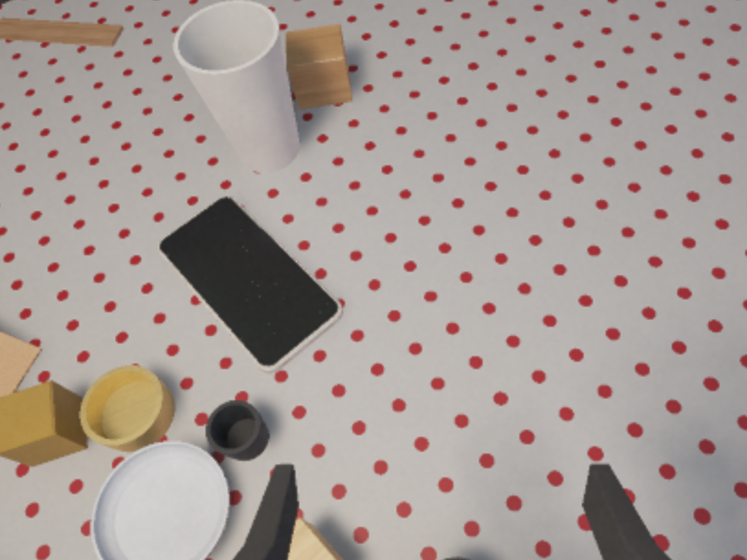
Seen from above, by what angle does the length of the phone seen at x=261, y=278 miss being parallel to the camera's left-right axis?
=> 49°.
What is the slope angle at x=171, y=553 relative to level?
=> 0°.
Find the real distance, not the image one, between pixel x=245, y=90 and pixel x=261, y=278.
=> 12.3 cm.
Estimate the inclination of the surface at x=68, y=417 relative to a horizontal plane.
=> 90°.
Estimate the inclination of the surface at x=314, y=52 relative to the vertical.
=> 89°.
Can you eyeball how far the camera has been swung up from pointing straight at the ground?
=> 32°.
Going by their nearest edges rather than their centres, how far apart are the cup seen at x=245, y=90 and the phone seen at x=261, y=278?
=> 3.1 cm.
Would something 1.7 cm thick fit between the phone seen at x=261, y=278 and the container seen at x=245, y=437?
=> Yep.
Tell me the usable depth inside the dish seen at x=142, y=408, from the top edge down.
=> 1.6 cm.
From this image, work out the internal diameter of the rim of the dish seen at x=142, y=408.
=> 4.5 cm.
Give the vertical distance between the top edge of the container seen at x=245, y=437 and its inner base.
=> 2.4 cm.
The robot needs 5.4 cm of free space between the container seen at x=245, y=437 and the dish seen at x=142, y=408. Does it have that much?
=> Nope.
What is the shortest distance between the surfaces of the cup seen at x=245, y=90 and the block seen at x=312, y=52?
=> 1.7 cm.
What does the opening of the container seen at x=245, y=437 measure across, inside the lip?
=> 2.7 cm.
